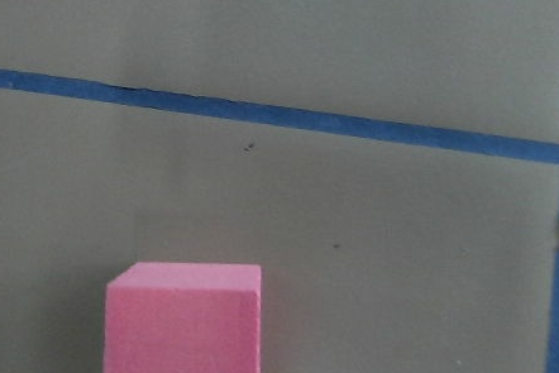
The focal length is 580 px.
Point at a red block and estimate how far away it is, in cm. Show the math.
Location: (184, 321)
Opposite edges: (105, 341), (259, 341)
Apparent size = 259 − 105 = 154 px
Real size ≈ 6.1 cm
Distance = focal length × real size / apparent size = 580 × 6.1 / 154 = 23.0 cm
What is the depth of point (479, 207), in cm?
28.6
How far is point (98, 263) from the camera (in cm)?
29.5
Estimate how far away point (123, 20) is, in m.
0.306
